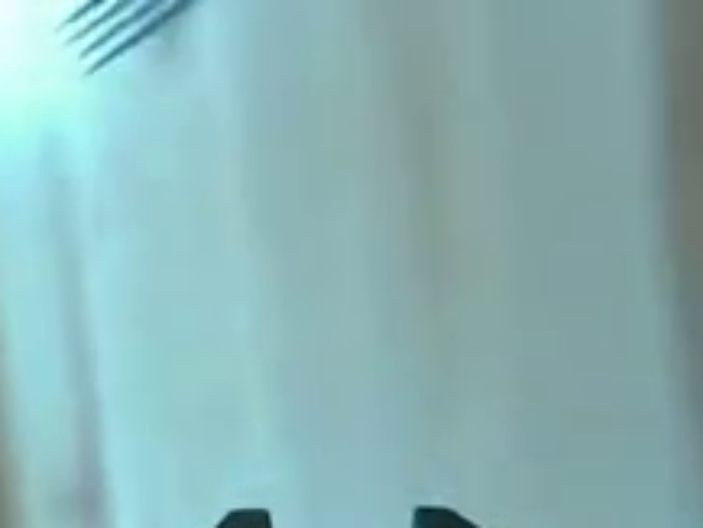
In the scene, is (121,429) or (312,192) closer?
(312,192)

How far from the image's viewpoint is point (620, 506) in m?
0.29

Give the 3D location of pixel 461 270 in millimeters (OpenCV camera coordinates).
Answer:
(31, 3, 310)

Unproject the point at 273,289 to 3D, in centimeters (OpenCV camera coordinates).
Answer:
(-2.7, 0.9, 35.0)

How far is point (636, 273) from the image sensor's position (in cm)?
28.1

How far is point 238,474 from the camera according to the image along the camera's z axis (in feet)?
1.21

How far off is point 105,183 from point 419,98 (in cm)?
13.7

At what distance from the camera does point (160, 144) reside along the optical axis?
371mm

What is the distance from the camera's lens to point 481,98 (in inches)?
11.83

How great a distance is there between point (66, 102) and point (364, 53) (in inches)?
5.27

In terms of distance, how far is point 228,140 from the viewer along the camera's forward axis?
35.3 cm

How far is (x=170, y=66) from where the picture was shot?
0.36 m

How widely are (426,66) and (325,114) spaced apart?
37 mm

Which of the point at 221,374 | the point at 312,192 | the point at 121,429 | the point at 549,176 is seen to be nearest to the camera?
the point at 549,176

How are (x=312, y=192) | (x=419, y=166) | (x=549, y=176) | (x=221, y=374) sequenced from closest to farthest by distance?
(x=549, y=176)
(x=419, y=166)
(x=312, y=192)
(x=221, y=374)

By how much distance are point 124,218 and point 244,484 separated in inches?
4.22

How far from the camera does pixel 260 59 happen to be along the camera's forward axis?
34.1cm

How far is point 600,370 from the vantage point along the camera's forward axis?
289 mm

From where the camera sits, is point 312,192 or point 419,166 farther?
point 312,192

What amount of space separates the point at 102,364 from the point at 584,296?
0.20 meters

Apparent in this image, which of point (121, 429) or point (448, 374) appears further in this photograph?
point (121, 429)

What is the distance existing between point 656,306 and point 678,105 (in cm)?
5.0

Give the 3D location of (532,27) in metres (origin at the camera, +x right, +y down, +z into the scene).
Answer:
(0.047, -0.061, 0.290)
